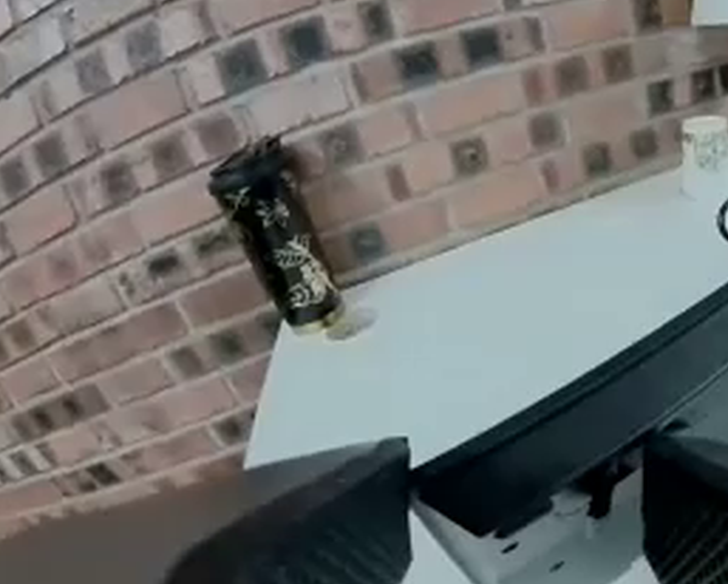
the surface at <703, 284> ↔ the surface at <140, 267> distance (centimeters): 61.6
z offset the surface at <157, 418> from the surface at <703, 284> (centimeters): 37.2
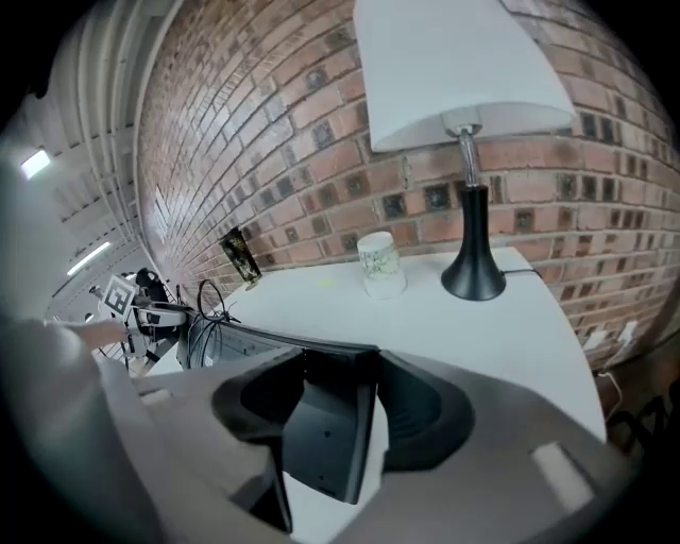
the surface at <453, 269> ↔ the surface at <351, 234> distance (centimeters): 22.6
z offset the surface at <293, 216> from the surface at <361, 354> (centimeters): 30.6
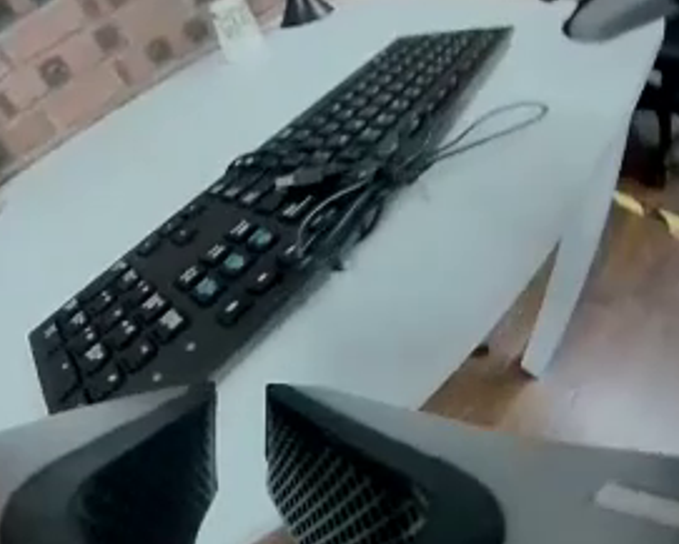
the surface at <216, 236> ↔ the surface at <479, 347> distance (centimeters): 14.7
